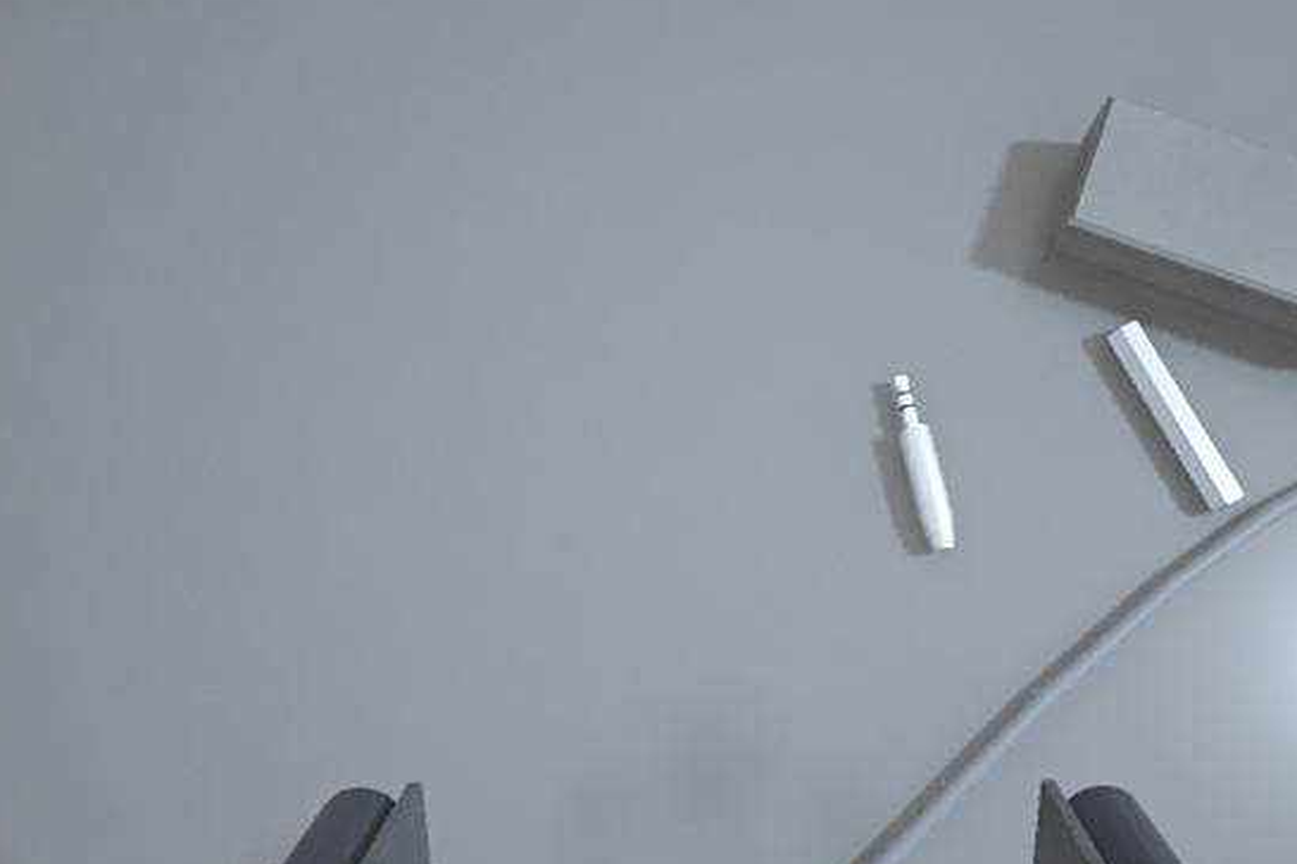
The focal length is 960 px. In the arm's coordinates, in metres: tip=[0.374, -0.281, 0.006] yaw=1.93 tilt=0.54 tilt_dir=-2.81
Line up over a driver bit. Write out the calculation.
Driver bit: pixel (1174, 417)
Spot straight below the gripper: (722, 795)
Error right in the image ≈ 0.106 m
Error up in the image ≈ 0.085 m
Image right, in the arm's axes = (cos(yaw), sin(yaw)) = (cos(1.93), sin(1.93)) = (-0.352, 0.936)
Image up, in the arm's axes = (-sin(yaw), cos(yaw)) = (-0.936, -0.352)
Move = error right * image right + error up * image up = 0.106 * (-0.352, 0.936) + 0.085 * (-0.936, -0.352) = (-0.117, 0.069) m
Target = tip + move = (0.374, -0.281) + (-0.117, 0.069) = (0.257, -0.212) m
Distance to move = sqrt((-0.117)^2 + 0.069^2) = 0.136 m
Lined up before the move (within 0.02 m)? 0.136 >= 0.02, so no
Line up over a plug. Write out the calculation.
Plug: pixel (924, 472)
Spot straight below the gripper: (722, 795)
Error right in the image ≈ 0.046 m
Error up in the image ≈ 0.071 m
Image right, in the arm's axes = (cos(yaw), sin(yaw)) = (cos(1.93), sin(1.93)) = (-0.352, 0.936)
Image up, in the arm's axes = (-sin(yaw), cos(yaw)) = (-0.936, -0.352)
Move = error right * image right + error up * image up = 0.046 * (-0.352, 0.936) + 0.071 * (-0.936, -0.352) = (-0.083, 0.018) m
Target = tip + move = (0.374, -0.281) + (-0.083, 0.018) = (0.291, -0.263) m
Distance to move = sqrt((-0.083)^2 + 0.018^2) = 0.085 m
Lined up before the move (within 0.02 m)? 0.085 >= 0.02, so no
